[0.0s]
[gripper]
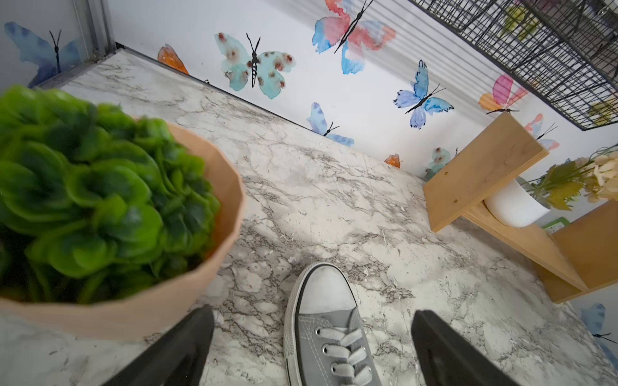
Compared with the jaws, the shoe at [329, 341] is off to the right.
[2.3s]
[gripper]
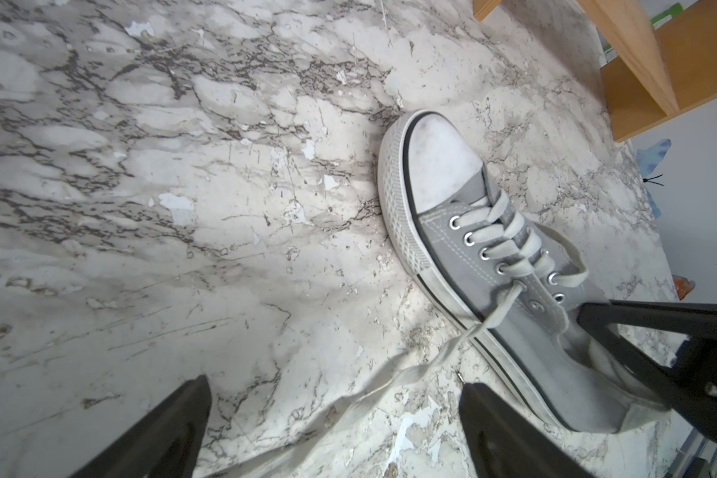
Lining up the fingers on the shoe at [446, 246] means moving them 7.0 centimeters right and 0.9 centimeters up.
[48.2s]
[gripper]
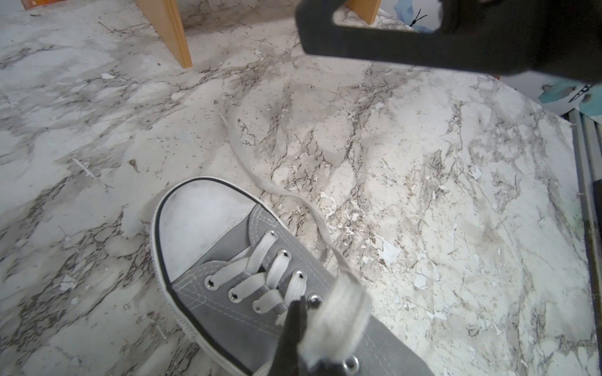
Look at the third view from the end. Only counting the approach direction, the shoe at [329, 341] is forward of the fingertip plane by 7.0 centimeters.
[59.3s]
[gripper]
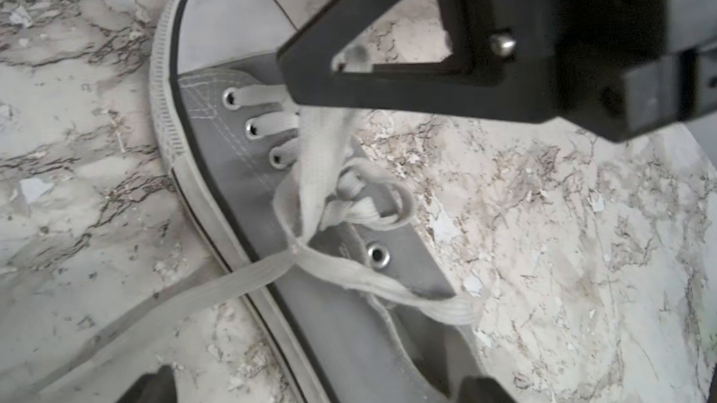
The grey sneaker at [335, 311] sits 8.6 centimeters from the gripper's fingertips.
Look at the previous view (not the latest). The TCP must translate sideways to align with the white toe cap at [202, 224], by 6.7 centimeters left.
